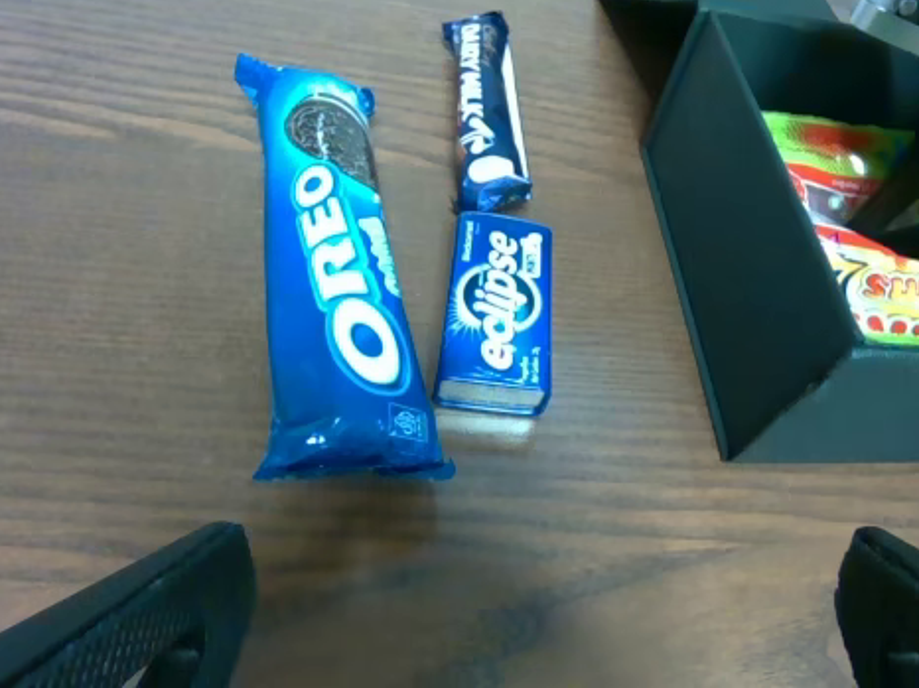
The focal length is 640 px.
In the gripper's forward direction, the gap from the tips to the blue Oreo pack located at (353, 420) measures 0.080 m.
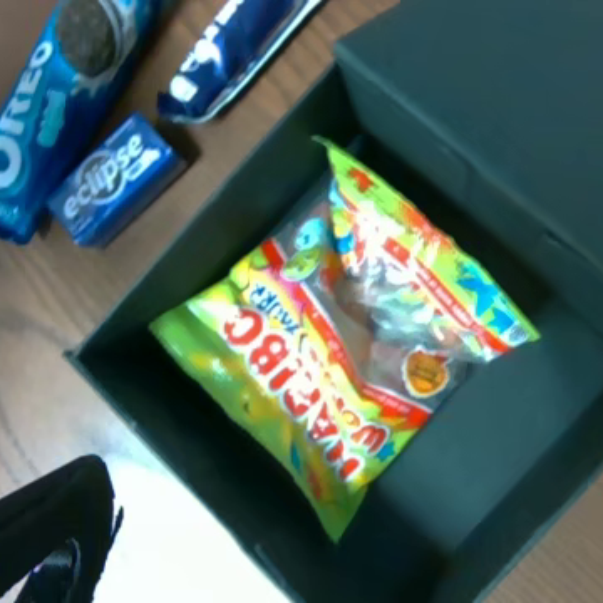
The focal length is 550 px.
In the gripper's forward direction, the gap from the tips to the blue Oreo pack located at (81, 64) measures 0.259 m.
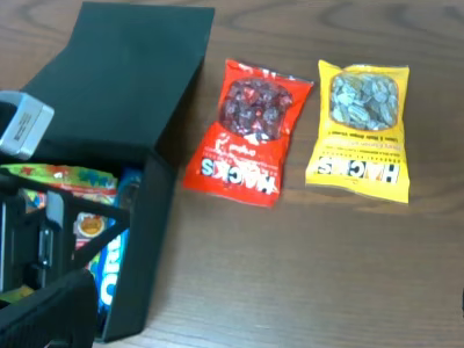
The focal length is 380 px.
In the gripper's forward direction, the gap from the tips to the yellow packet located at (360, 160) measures 0.307 m.
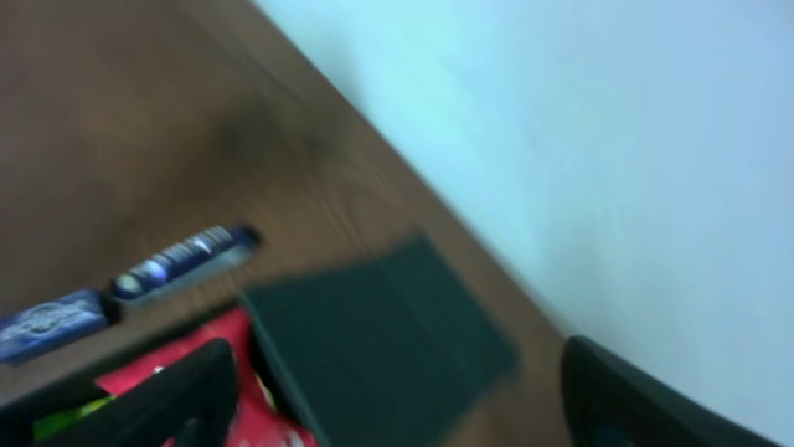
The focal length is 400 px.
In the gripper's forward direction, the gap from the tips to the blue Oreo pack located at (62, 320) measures 0.217 m.
